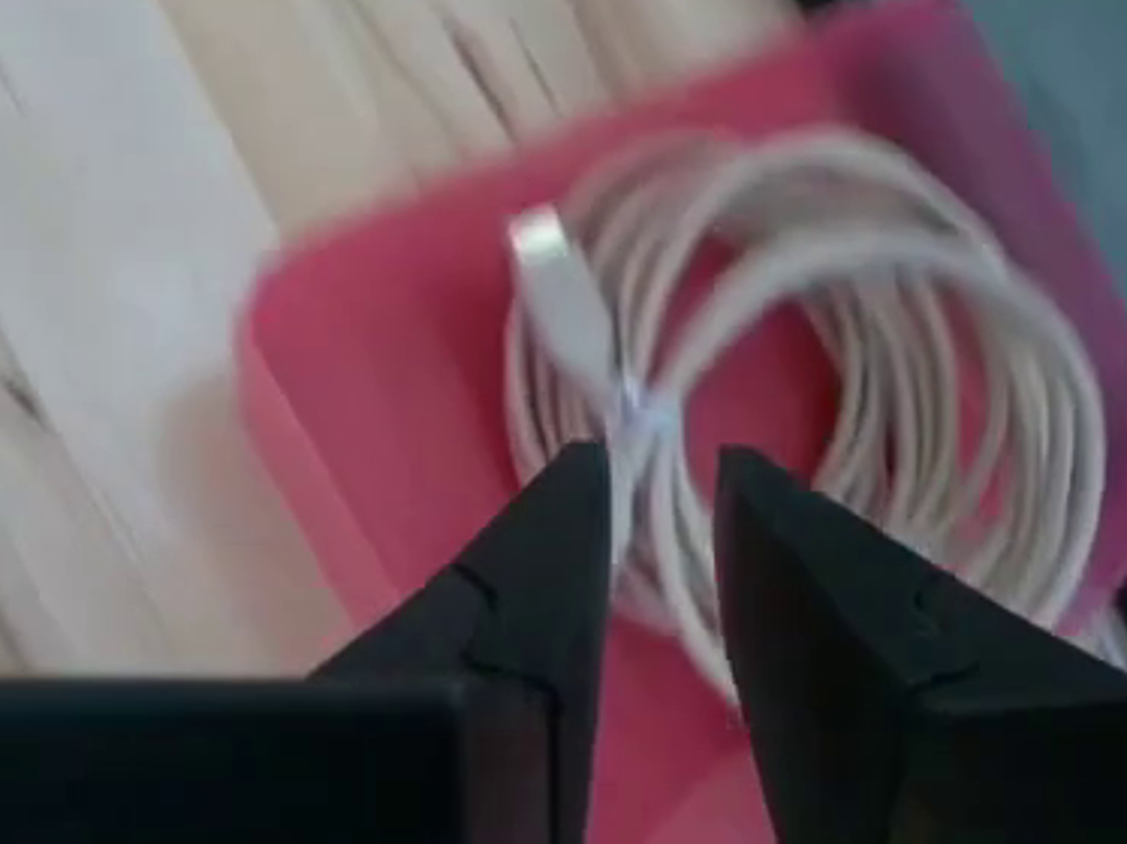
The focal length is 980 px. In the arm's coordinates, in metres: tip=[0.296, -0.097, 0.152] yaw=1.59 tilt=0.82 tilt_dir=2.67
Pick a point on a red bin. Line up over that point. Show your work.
Red bin: pixel (387, 372)
Going straight down, the gripper lands at: (356, 577)
Gap right in the picture ≈ 0.010 m
Gap up in the picture ≈ 0.055 m
Picture right, in the arm's axes = (cos(yaw), sin(yaw)) = (cos(1.59), sin(1.59)) = (-0.019, 1.000)
Picture up, in the arm's axes = (-sin(yaw), cos(yaw)) = (-1.000, -0.019)
Move = gap right * picture right + gap up * picture up = 0.010 * (-0.019, 1.000) + 0.055 * (-1.000, -0.019) = (-0.055, 0.009) m
Target = tip + move = (0.296, -0.097) + (-0.055, 0.009) = (0.241, -0.088) m
Distance to move = sqrt((-0.055)^2 + 0.009^2) = 0.056 m
Already lined up (within 0.02 m)? 0.056 >= 0.02, so no
